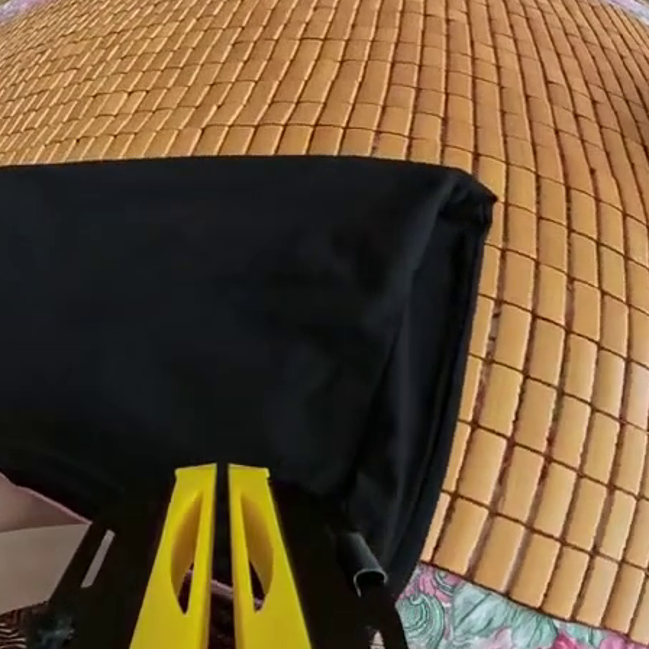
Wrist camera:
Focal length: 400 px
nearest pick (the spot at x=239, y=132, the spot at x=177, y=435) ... spot at x=177, y=435
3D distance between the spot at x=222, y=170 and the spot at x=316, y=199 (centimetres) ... 7.4
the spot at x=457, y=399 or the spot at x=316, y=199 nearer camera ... spot at x=457, y=399
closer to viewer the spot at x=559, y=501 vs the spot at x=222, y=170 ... spot at x=559, y=501
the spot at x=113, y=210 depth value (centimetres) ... 27.4
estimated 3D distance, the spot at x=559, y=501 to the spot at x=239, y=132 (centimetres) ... 32.3
